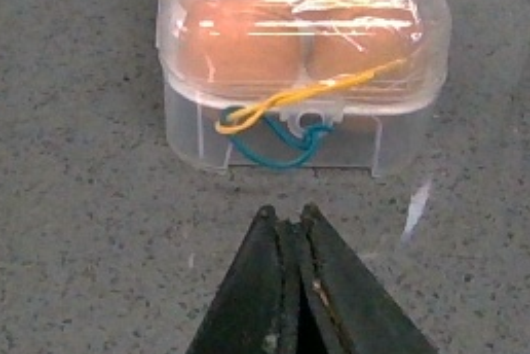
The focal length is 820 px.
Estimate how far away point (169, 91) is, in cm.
28.9
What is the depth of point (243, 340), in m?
0.074
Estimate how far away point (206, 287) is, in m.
0.253
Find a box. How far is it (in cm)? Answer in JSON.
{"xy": [300, 9], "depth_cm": 27.4}
